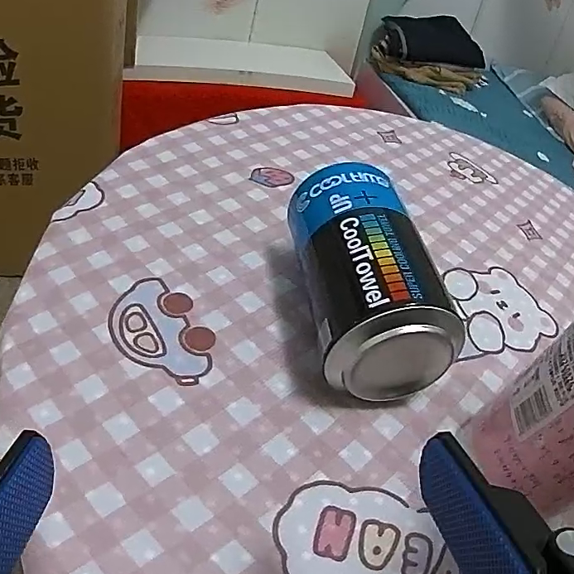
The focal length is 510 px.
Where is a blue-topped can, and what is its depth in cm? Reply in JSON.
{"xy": [387, 320], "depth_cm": 19.6}
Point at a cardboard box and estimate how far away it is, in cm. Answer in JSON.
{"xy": [9, 17], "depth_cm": 76.4}
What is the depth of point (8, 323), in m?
0.24
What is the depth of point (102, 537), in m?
0.17
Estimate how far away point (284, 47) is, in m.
1.55
